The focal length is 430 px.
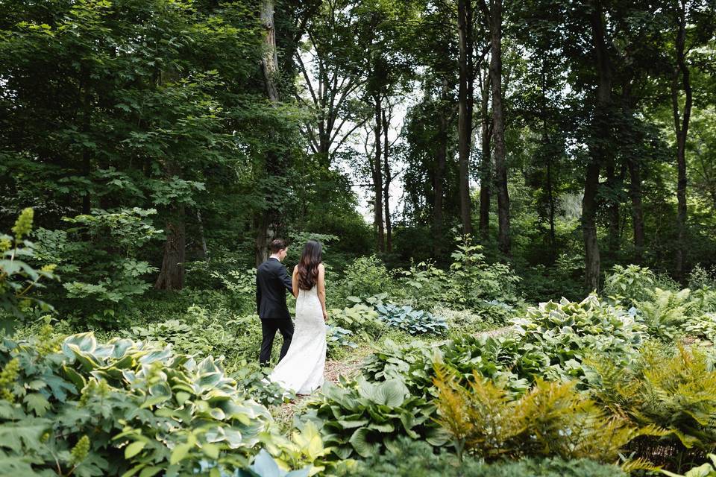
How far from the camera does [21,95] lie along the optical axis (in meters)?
8.05

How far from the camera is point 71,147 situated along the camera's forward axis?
8.53m

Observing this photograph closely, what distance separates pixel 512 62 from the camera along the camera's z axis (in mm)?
21484

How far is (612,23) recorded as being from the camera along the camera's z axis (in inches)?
563

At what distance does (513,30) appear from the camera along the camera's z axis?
14.1m

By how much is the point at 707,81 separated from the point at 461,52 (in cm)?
1031

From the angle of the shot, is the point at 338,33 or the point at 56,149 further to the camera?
the point at 338,33

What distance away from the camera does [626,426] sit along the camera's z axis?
9.07ft

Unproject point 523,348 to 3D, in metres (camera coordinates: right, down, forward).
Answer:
(1.79, 1.19, 4.70)

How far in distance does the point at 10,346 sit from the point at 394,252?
1985 centimetres

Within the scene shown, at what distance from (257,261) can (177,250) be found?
7.36ft

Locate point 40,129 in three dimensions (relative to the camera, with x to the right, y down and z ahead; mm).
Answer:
(-5916, -2037, 8102)

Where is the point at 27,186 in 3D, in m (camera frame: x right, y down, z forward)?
(-5.79, -0.91, 7.62)

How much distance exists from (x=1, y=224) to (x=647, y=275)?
15646 mm

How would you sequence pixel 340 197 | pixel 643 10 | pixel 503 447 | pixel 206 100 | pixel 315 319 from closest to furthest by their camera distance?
pixel 503 447, pixel 315 319, pixel 206 100, pixel 643 10, pixel 340 197

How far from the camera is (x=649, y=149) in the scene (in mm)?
13086

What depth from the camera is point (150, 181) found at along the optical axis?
329 inches

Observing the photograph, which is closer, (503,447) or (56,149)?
(503,447)

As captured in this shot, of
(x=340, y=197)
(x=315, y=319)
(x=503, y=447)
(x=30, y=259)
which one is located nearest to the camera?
(x=503, y=447)

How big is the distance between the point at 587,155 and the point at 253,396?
1271 centimetres

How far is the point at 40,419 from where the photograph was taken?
1.94m

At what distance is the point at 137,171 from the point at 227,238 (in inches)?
183
